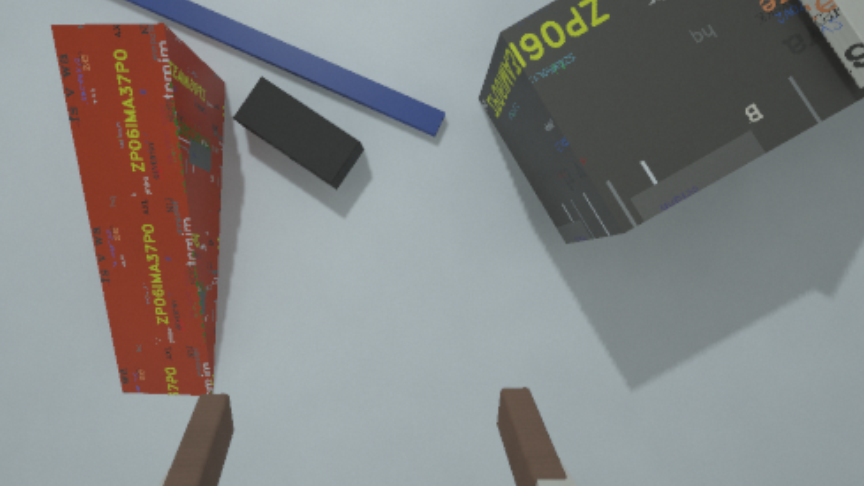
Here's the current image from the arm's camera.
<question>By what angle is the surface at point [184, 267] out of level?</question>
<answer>around 23 deg</answer>
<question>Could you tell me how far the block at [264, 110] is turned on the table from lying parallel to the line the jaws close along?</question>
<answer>around 35 deg</answer>
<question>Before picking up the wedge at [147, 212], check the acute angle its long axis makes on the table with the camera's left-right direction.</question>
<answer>around 89 deg</answer>
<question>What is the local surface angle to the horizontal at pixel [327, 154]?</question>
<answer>around 0 deg</answer>
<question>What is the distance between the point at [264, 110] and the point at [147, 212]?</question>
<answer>around 7cm</answer>
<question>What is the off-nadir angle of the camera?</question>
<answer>around 3 deg</answer>
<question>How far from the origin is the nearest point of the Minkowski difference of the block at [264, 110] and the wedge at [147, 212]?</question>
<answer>around 1cm</answer>
